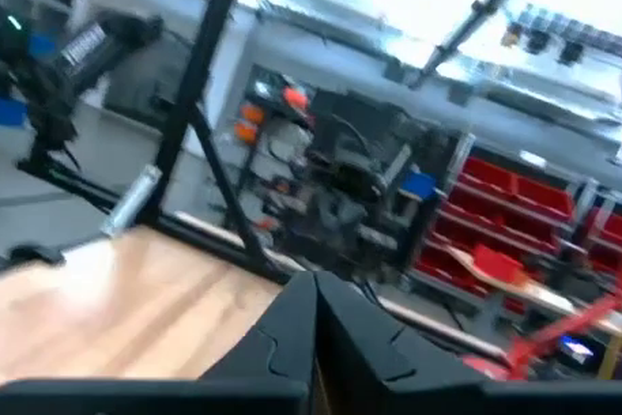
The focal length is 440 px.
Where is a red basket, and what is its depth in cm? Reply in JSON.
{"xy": [546, 199], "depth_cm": 389.6}
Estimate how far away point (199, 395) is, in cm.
3.5
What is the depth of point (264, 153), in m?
2.685
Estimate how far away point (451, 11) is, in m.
4.310
